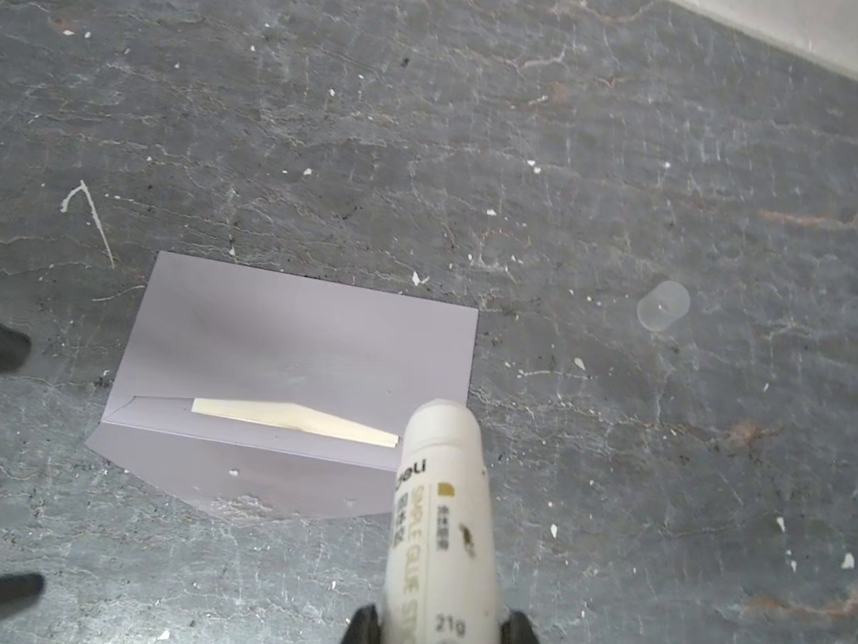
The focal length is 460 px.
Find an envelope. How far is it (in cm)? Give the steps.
Position in the image: (276, 377)
Endpoints: (258, 520), (302, 277)
Apparent size = √((302 − 258)² + (520 − 277)²) = 247 px
Real size ≈ 14.9 cm
Depth = focal length × real size ÷ apparent size = 460 × 14.9 ÷ 247 = 27.7 cm
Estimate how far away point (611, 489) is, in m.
0.295
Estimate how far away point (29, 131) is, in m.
0.328
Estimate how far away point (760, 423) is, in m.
0.315
